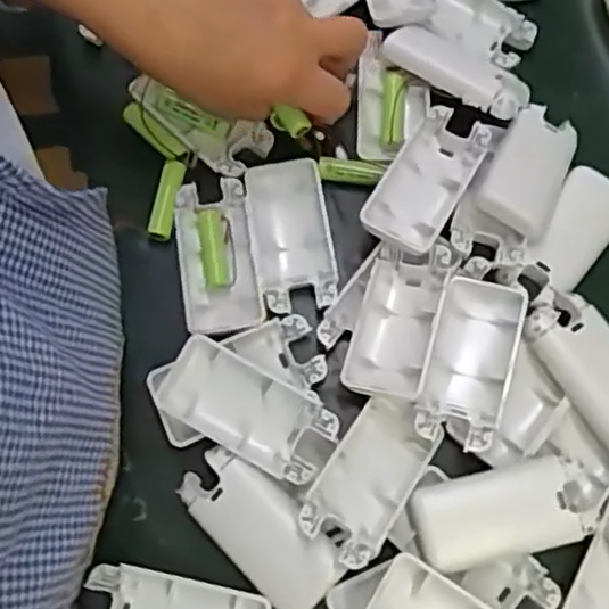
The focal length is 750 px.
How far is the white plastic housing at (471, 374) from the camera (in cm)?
42.0
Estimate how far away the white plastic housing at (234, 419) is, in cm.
40.9
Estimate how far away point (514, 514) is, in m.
0.387
